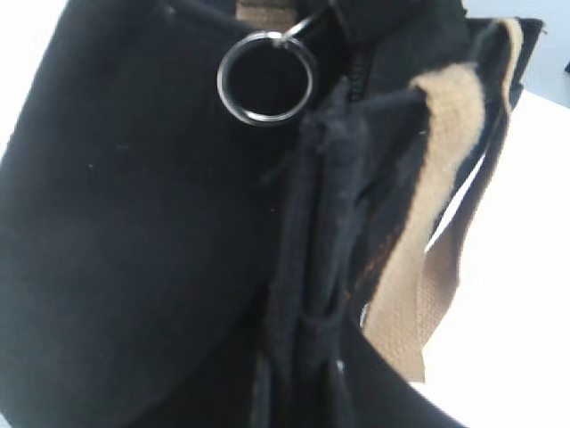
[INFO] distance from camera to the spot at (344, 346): 0.085 m
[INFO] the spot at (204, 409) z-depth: 0.066 m
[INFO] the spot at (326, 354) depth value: 0.083 m
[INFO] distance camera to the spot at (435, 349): 0.287 m
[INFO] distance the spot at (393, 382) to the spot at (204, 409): 0.031 m
